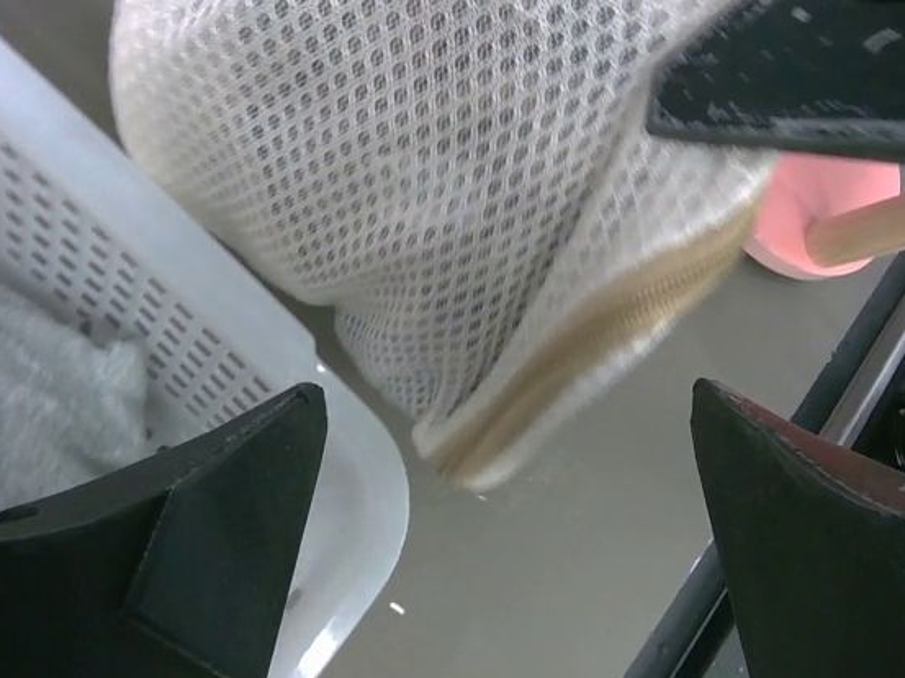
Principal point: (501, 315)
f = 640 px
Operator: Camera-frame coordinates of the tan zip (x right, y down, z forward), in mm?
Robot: (24, 0, 125)
